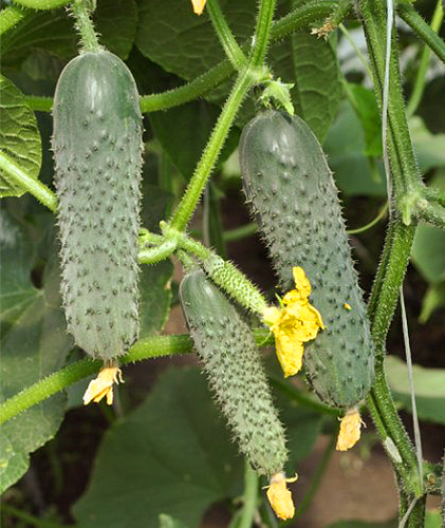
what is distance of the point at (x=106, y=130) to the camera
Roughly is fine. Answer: 51 centimeters
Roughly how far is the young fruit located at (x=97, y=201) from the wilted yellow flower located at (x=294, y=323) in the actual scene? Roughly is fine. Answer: 8 centimeters
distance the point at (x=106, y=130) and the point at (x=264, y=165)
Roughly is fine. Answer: 6 centimeters
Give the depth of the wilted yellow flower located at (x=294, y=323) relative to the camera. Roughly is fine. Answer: 52 centimeters
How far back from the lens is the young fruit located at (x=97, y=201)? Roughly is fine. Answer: 51 centimeters
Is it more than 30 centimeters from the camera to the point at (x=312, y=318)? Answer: yes
